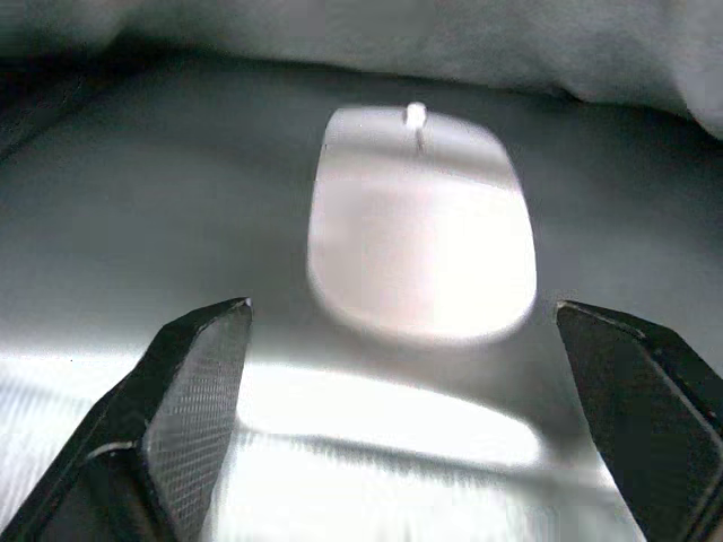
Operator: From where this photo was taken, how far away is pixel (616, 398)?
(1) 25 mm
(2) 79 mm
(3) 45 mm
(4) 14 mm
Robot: 2
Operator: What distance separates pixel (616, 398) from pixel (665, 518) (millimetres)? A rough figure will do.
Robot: 20 mm.
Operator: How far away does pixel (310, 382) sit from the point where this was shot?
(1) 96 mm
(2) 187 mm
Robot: 1
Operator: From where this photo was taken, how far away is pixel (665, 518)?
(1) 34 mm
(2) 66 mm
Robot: 2
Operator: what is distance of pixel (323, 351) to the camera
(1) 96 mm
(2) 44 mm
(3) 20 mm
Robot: 1
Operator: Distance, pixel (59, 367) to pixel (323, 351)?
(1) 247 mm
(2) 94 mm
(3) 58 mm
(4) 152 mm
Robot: 3
